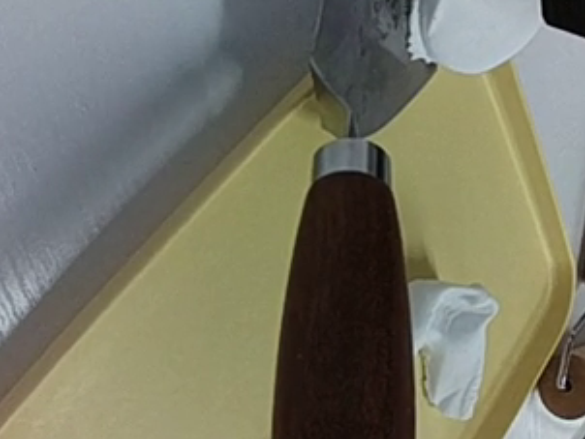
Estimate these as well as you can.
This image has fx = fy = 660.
<question>Does point (308, 146) appear closer to the camera than point (103, 4) in this picture?</question>
<answer>Nope.</answer>
<question>Point (281, 279) — depth? Tell me briefly.</question>
<answer>Roughly 214 mm.</answer>
<question>Length of the straight line joining point (281, 279) and point (308, 146)? Tell me briefly.</question>
<answer>Around 44 mm.</answer>
<question>depth of point (475, 175)
Answer in a sentence.</question>
<answer>Point (475, 175) sits about 281 mm away.</answer>
<question>what's the real distance point (475, 175) to point (103, 4)
Tell me briefly.</question>
<answer>Just about 181 mm.</answer>
<question>the depth at point (260, 113)? Tell me briefly.</question>
<answer>About 199 mm from the camera.</answer>
